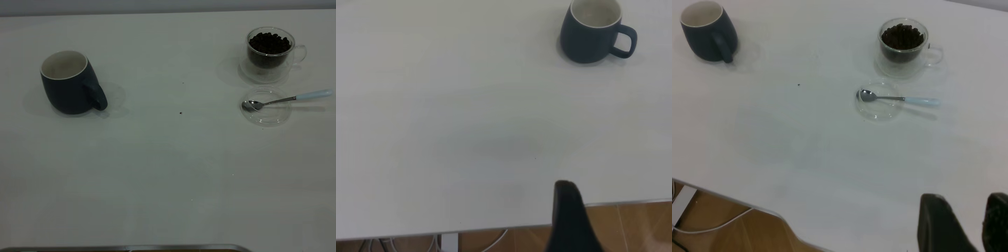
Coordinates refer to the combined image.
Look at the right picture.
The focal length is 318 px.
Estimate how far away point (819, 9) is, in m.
0.709
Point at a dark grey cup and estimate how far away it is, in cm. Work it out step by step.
Position in the image: (707, 31)
Endpoints: (688, 43), (732, 24)
Apparent size = √((732 − 688)² + (43 − 24)²) = 48 px
Physical size ≈ 8.8 cm
Depth = focal length × physical size / apparent size = 318 × 8.8 / 48 = 58.3 cm
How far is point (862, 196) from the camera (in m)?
0.482
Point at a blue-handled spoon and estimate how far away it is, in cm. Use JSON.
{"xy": [898, 97], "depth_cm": 57.5}
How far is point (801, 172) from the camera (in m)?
0.506
